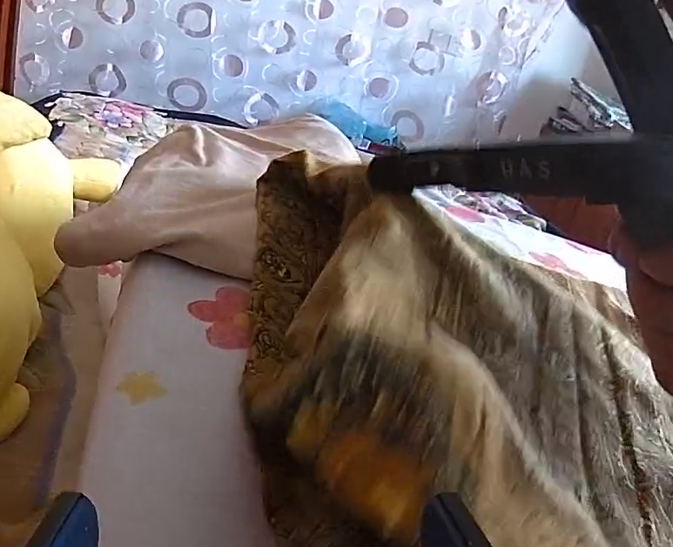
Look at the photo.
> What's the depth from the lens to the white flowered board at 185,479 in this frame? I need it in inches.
6.2 in
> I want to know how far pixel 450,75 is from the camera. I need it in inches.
79.3 in
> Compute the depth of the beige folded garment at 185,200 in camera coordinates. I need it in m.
0.290 m
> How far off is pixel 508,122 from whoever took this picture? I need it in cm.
215.1 cm
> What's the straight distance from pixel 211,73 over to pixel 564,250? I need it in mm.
1686 mm
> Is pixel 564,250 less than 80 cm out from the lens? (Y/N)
Y
